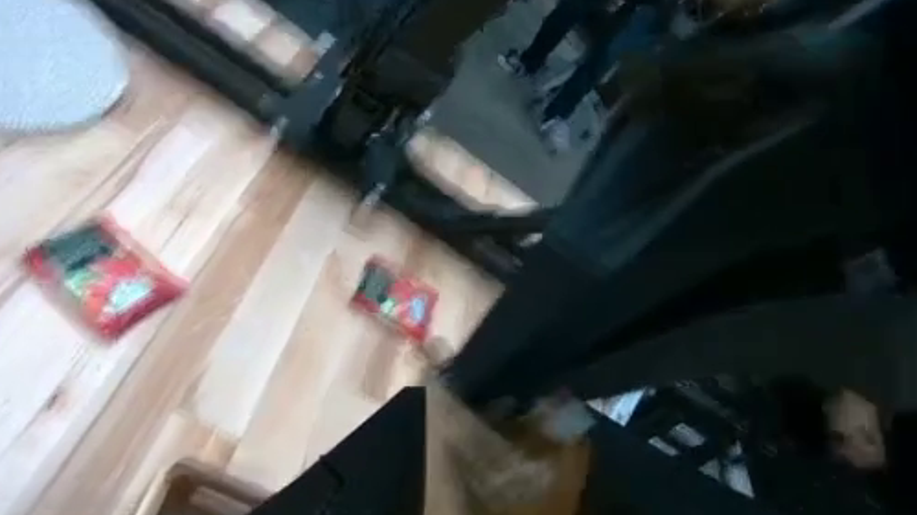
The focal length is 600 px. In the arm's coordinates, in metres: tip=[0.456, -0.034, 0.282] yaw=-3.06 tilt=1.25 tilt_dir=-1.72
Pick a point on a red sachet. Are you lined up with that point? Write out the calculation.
Red sachet: pixel (87, 265)
Where the gripper would land if lowered straight down: (483, 414)
Gap right in the picture: about -0.105 m
Gap up in the picture: about 0.230 m
Picture right, in the arm's axes = (cos(yaw), sin(yaw)) = (cos(-3.06), sin(-3.06)) = (-0.997, -0.082)
Picture up, in the arm's axes = (-sin(yaw), cos(yaw)) = (0.082, -0.997)
Move = gap right * picture right + gap up * picture up = -0.105 * (-0.997, -0.082) + 0.230 * (0.082, -0.997) = (0.124, -0.221) m
New position = tip + move = (0.456, -0.034) + (0.124, -0.221) = (0.580, -0.255) m
Distance to move = sqrt(0.124^2 + (-0.221)^2) = 0.253 m
Lined up (within 0.02 m)? 0.253 >= 0.02, so no
